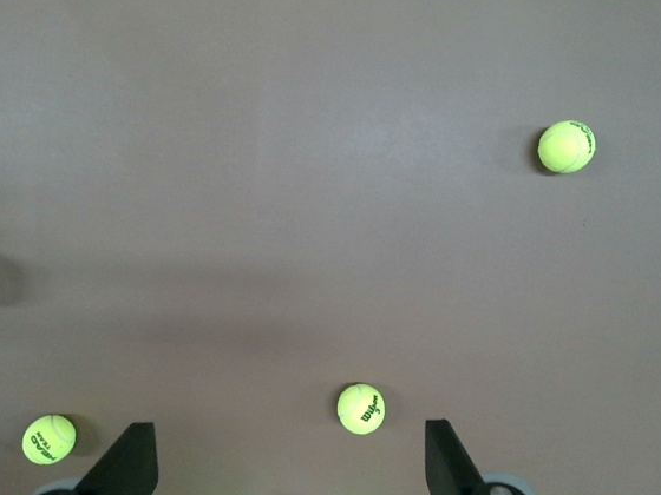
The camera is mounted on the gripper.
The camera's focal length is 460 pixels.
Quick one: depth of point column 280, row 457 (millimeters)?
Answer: 700
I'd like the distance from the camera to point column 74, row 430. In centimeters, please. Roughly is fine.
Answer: 68
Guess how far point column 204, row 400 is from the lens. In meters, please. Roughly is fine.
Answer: 0.69
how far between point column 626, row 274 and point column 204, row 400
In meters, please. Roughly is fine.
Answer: 0.65
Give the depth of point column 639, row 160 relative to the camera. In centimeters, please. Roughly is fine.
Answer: 64
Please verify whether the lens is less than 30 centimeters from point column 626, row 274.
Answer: no
